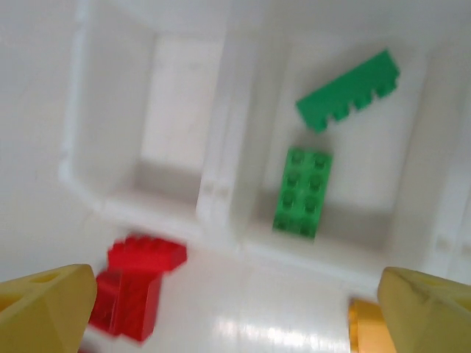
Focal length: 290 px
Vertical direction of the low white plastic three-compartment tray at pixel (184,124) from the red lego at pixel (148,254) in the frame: up
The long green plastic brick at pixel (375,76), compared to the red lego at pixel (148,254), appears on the right side in the image.
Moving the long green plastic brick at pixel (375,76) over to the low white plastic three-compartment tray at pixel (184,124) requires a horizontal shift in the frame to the left.
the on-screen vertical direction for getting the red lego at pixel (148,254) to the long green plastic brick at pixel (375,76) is up
